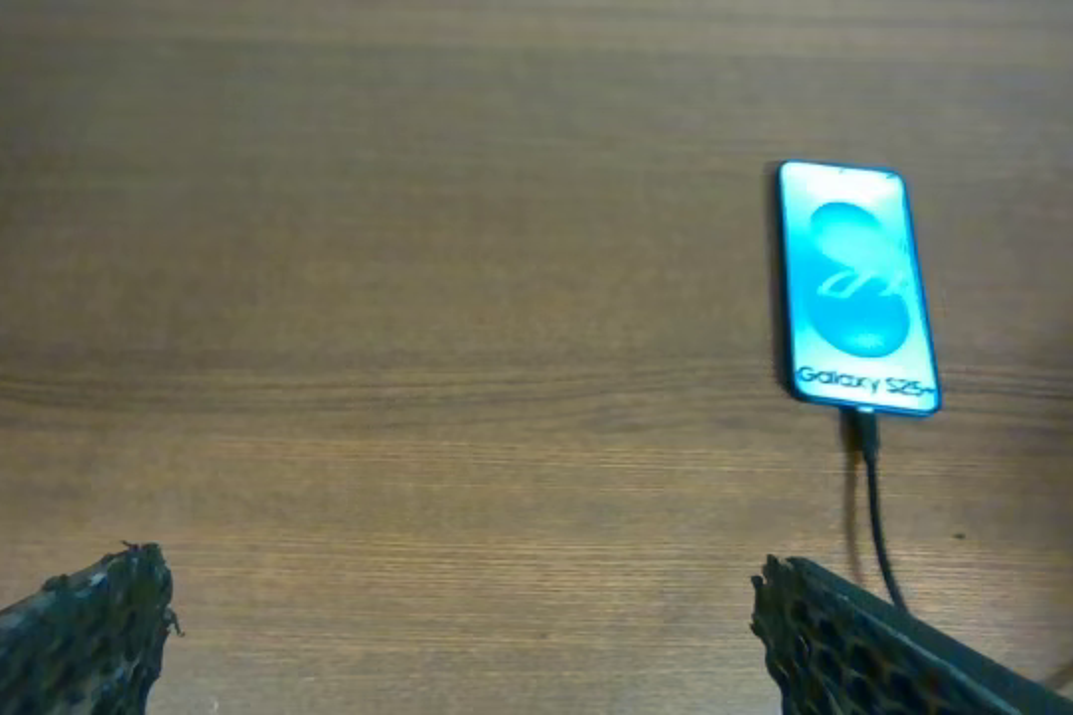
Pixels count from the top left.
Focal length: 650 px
**Question:** Quick one: is the phone at x=859, y=330 under 11 centimetres wide? Answer yes or no.
**Answer:** Yes

